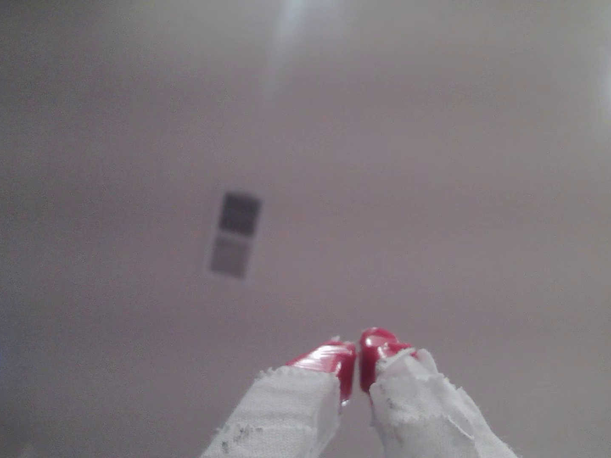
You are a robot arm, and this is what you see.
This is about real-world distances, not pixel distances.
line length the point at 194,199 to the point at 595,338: 1.39 metres.
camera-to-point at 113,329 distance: 1.62 metres.
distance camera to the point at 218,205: 1.54 metres.
